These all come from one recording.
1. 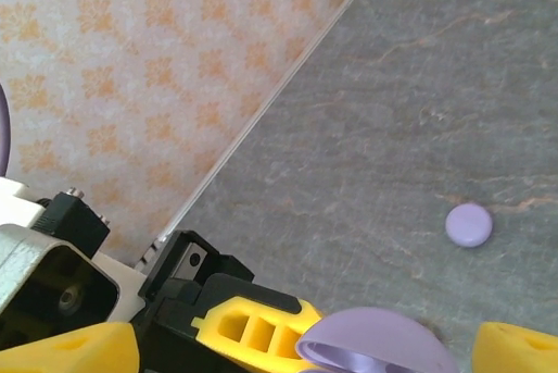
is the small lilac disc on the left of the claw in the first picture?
no
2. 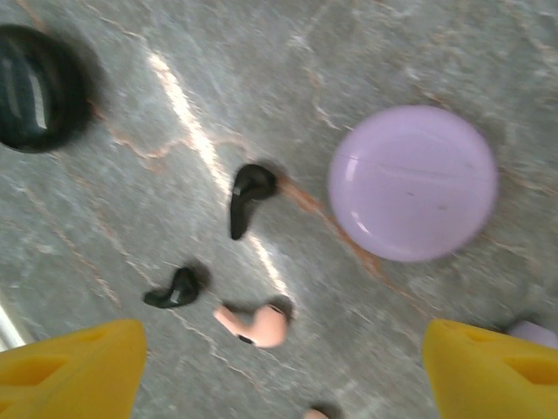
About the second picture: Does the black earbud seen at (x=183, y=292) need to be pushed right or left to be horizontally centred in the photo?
right
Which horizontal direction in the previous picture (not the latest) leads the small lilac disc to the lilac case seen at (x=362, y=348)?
left
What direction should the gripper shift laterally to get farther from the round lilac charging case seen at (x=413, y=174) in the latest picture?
left
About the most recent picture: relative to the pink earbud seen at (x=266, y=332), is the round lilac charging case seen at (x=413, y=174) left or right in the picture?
right
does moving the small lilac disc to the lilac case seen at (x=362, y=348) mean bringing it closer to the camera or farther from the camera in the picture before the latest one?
closer
